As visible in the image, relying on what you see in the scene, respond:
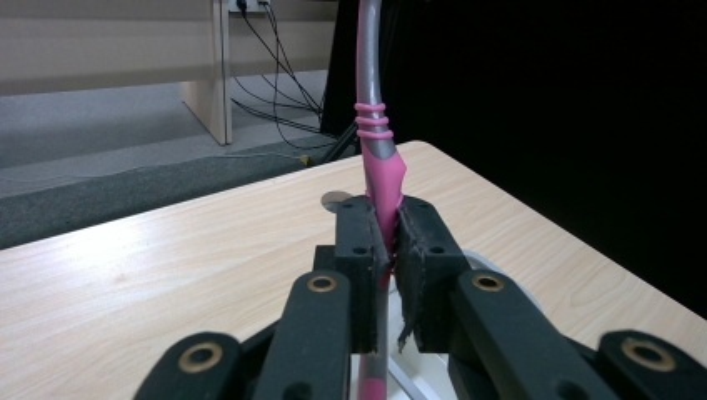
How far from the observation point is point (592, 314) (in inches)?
15.37

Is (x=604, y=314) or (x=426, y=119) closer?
(x=604, y=314)

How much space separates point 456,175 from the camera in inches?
22.57

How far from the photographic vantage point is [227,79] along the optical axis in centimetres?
150.4

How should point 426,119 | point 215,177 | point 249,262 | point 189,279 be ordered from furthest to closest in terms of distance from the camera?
point 215,177, point 426,119, point 249,262, point 189,279

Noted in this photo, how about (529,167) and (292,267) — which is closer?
(292,267)

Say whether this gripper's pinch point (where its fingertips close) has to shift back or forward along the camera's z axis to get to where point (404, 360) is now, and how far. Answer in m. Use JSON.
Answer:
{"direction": "forward", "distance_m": 0.190}

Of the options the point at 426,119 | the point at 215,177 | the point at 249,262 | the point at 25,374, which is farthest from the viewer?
the point at 215,177

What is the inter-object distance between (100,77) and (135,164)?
0.349 metres

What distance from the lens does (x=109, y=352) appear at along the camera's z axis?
27.3 centimetres

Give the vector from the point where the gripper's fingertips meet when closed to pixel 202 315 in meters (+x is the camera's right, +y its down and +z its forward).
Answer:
(-0.140, 0.092, 0.198)

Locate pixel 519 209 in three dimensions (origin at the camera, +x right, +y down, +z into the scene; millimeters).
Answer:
(242, 13, 528)

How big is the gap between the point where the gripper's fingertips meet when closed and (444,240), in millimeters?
35

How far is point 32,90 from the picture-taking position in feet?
3.738

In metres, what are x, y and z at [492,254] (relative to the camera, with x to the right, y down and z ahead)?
(0.169, 0.066, 0.440)

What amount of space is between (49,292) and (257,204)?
0.210m

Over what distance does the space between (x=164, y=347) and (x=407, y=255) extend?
27.6 centimetres

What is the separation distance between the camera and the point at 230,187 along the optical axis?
1.432 metres

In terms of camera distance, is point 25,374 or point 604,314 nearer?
point 25,374

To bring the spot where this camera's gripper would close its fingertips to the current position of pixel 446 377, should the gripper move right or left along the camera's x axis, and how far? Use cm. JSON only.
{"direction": "right", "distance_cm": 6.7}

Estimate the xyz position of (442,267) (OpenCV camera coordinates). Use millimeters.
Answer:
(18, 14, 75)

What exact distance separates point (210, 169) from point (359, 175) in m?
1.141

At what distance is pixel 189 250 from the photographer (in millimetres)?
366

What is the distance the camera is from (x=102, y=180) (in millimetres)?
1334

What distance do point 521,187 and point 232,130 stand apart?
4.364 feet

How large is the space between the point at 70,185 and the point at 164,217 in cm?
120.0

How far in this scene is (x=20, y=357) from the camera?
10.28 inches
